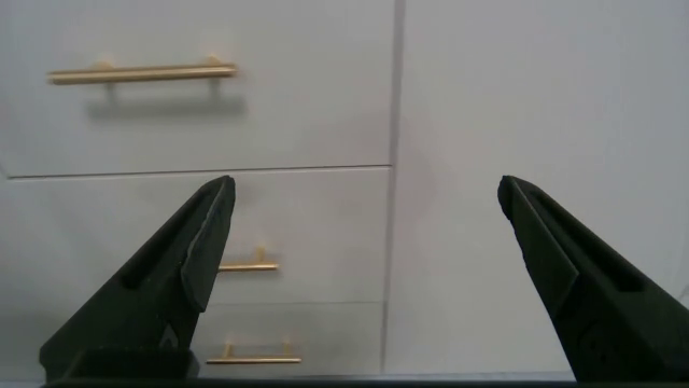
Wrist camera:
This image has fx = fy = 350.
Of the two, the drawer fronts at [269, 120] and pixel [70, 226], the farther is pixel [70, 226].
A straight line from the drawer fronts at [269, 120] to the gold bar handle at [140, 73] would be 4.2in long.
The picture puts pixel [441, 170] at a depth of 14.4in.
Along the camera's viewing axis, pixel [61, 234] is 16.0in out.
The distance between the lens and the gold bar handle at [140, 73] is 10.8in.
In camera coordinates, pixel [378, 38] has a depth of 10.9in.
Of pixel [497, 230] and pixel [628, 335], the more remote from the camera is pixel [497, 230].
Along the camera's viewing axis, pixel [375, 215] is 15.8in out.
